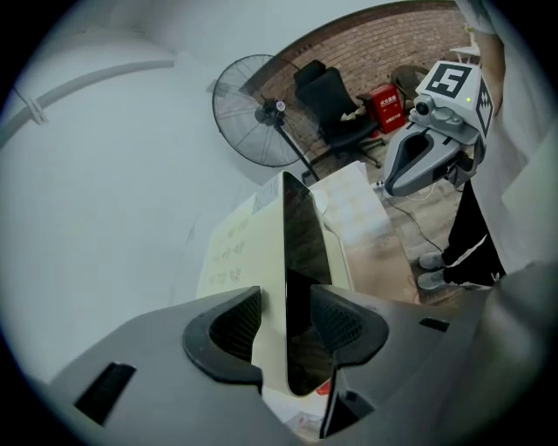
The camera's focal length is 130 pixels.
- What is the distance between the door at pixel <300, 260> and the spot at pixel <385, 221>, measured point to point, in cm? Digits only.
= 32.5
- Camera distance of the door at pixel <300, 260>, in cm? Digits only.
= 11.6
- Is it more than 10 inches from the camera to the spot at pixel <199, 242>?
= Yes
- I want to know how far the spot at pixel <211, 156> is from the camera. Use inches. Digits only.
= 26.5
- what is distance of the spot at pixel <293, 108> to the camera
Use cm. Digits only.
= 126.6
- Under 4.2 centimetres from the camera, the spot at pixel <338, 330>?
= No
